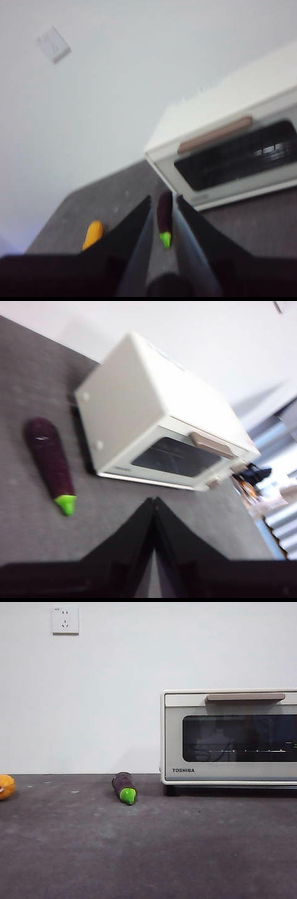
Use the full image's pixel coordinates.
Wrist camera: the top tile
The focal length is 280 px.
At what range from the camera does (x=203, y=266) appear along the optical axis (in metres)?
0.079

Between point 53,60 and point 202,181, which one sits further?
point 53,60

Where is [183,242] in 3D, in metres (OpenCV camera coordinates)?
(0.013, 0.035, 0.104)

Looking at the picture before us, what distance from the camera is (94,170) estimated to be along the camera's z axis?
3.765ft

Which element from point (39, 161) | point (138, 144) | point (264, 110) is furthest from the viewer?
point (39, 161)

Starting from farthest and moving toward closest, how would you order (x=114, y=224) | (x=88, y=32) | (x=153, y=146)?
(x=88, y=32)
(x=114, y=224)
(x=153, y=146)

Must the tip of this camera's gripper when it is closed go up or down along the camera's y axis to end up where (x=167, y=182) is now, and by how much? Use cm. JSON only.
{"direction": "down", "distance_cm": 4.4}

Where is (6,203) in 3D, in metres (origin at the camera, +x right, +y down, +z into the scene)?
(-0.674, 0.262, 1.390)

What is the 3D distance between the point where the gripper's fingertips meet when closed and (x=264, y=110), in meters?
0.339

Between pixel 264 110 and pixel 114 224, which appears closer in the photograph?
pixel 264 110

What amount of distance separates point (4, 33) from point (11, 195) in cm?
74.3

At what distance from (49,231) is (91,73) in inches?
22.82

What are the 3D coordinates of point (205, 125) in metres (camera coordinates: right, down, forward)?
(0.096, -0.039, 0.460)

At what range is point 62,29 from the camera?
2.860 ft

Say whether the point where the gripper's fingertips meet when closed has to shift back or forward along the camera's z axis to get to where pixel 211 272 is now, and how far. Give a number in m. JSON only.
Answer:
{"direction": "back", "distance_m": 0.062}

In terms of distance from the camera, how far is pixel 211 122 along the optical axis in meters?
0.454

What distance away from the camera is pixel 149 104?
0.931 metres

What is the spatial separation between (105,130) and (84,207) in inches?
11.26

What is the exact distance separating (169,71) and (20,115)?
1.983ft

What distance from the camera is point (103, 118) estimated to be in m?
1.007

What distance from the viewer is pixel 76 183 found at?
3.972 ft

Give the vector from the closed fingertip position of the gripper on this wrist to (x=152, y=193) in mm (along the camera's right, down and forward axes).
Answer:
(2, 105, 680)

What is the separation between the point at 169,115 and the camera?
24.13 inches

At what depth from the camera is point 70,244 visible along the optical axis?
0.857 meters

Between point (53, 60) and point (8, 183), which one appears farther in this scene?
point (8, 183)

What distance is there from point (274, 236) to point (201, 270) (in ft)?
1.412

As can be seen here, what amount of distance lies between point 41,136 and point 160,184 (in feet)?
1.833
